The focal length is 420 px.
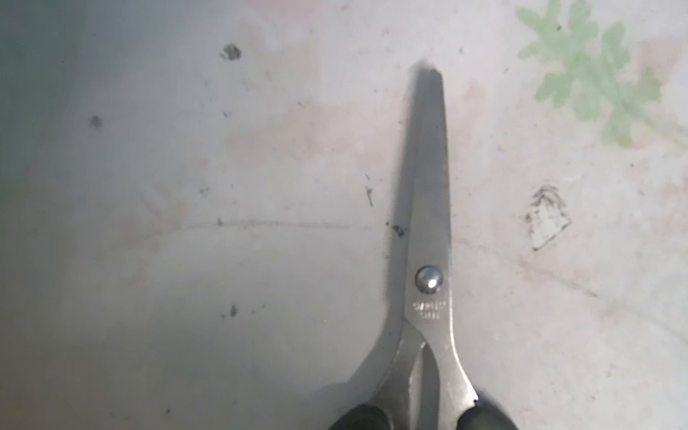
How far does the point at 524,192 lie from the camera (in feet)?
0.29

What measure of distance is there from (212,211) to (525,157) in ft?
0.22

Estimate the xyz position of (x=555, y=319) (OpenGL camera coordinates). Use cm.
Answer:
(4.9, -2.3, -8.8)

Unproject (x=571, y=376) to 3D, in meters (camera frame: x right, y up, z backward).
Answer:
(0.053, -0.035, -0.088)

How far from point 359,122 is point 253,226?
30mm

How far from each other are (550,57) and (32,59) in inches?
4.05

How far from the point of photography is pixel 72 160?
0.319 feet

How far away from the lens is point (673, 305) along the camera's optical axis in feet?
0.28

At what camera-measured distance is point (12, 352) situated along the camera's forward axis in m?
0.10

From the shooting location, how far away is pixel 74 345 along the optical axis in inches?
3.90

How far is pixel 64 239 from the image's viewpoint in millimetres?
98

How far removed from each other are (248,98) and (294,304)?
41 millimetres

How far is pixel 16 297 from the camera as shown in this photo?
0.327ft

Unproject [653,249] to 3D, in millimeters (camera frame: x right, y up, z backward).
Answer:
(71, -7, -86)

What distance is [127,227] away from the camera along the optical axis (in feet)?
0.32

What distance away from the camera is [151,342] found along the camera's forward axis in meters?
0.10

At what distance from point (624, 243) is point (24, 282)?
0.423 feet

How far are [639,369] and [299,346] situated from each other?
0.08 m
